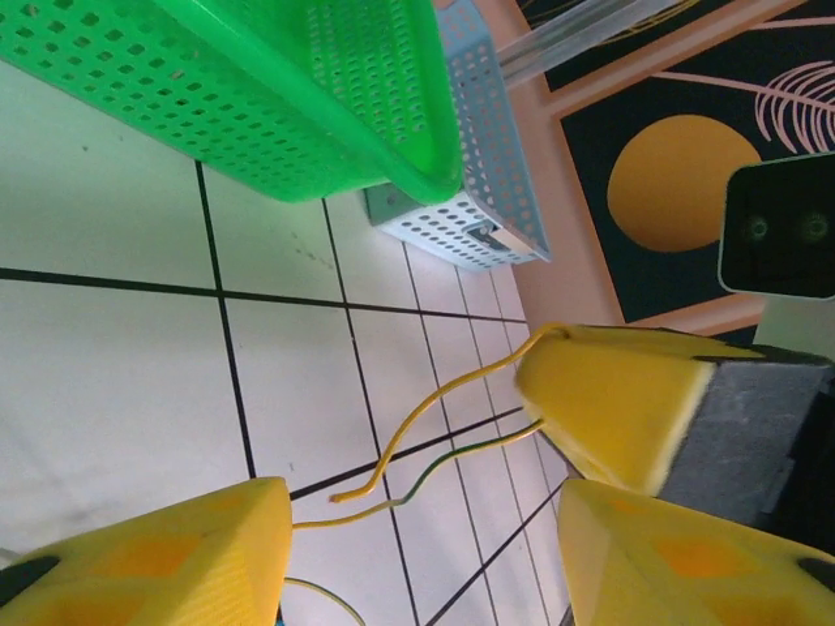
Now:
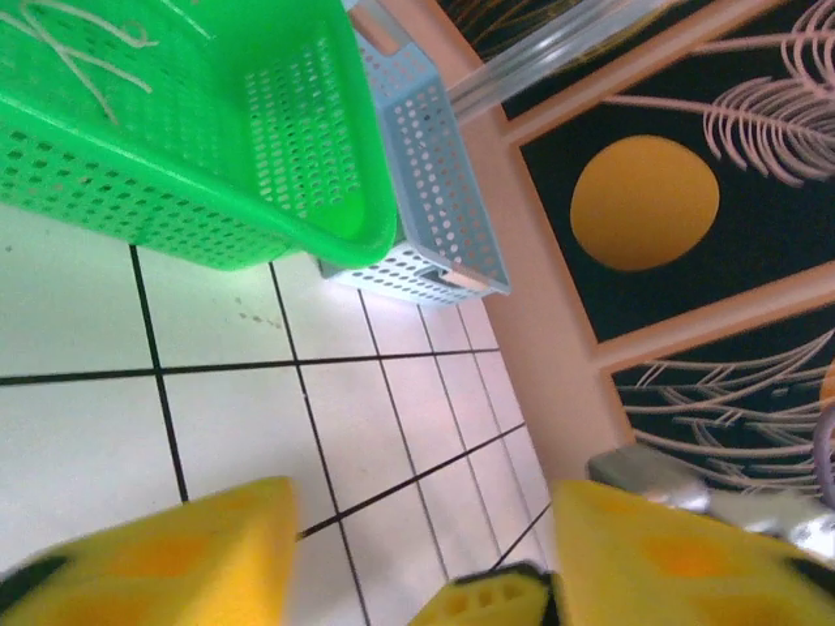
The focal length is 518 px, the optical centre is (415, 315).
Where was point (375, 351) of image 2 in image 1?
[416, 305]
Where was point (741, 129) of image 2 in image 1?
[794, 114]
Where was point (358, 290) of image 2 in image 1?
[402, 242]
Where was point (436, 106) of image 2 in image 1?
[485, 67]
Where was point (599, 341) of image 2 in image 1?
[626, 321]
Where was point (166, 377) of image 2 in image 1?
[227, 301]
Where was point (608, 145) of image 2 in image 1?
[652, 122]
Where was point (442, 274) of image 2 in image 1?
[492, 231]
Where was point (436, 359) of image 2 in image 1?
[470, 322]
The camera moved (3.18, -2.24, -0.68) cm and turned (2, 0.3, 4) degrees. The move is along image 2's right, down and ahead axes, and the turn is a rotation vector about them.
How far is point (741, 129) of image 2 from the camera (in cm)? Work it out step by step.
Same point in image 1: (794, 114)
Lens distortion: small
Without the rotation = (794, 114) rotated by (-2, -0.3, -4) degrees = (771, 110)
Shift in x = 771 - 741 = 30 px
Pixels from centre = 771 - 415 = 356 px
Depth = (focal length * move right - pixels from centre * move ahead) / shift = (518 * 3.18 - 356 * (-0.68)) / 30 = (1647.24 - (-242.08)) / 30 = 1889.32 / 30 = 63.0 cm
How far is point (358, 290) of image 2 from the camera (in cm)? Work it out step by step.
Same point in image 1: (402, 242)
Lens distortion: small
Without the rotation = (402, 242) rotated by (-2, -0.3, -4) degrees = (395, 262)
Shift in x = 395 - 358 = 37 px
Pixels from centre = 395 - 415 = -20 px
Depth = (focal length * move right - pixels from centre * move ahead) / shift = (518 * 3.18 - (-20) * (-0.68)) / 37 = (1647.24 - 13.6) / 37 = 1633.64 / 37 = 44.2 cm
